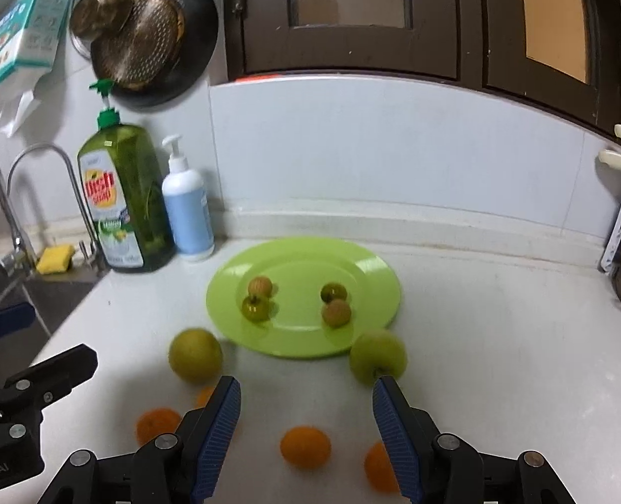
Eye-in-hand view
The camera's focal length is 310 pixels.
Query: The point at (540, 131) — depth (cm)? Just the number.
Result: 34.8
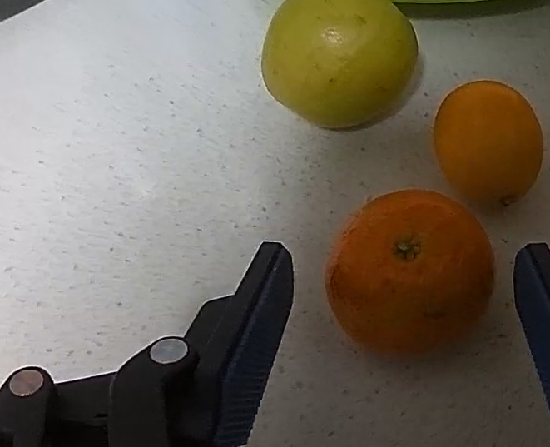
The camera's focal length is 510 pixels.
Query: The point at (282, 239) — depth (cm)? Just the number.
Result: 16.0
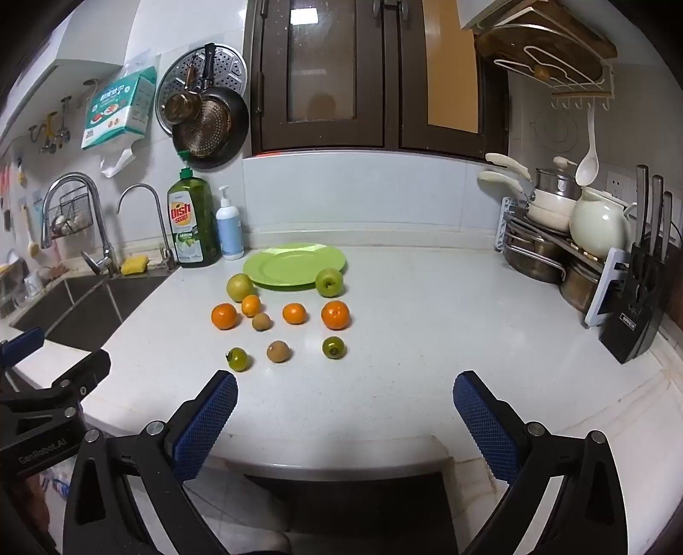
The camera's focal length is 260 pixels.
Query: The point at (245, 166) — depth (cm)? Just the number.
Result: 58.8
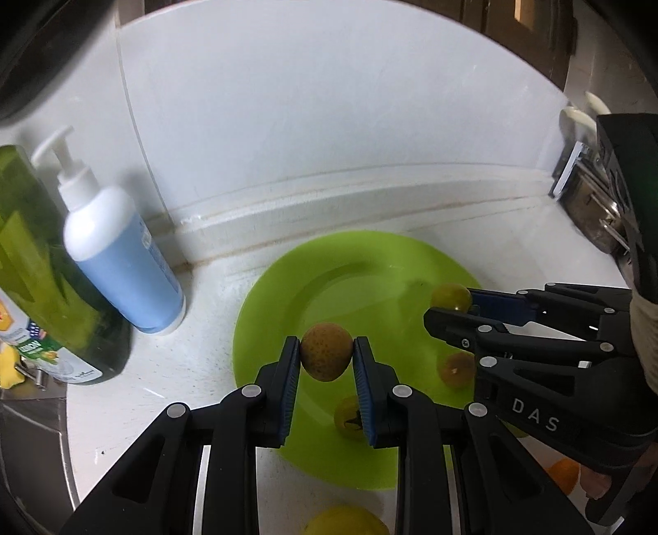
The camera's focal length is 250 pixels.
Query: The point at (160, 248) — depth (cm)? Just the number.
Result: 21.1
